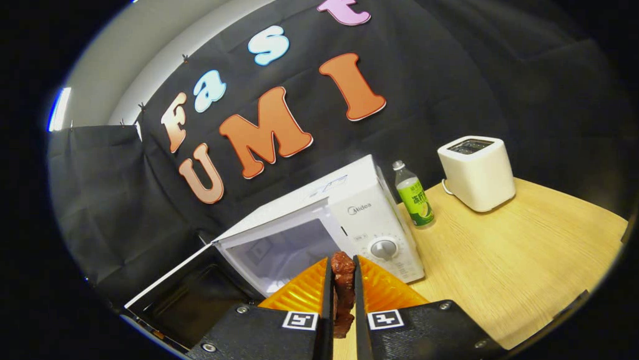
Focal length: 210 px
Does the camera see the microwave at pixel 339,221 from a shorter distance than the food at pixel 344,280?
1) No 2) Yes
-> 1
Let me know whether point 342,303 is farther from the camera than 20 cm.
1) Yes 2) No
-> 2
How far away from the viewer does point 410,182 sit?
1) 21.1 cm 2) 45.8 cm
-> 2
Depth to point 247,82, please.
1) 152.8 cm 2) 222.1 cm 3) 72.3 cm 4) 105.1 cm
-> 3
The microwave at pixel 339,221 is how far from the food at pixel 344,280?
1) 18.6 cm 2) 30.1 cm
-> 1
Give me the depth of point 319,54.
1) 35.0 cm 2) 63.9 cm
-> 2
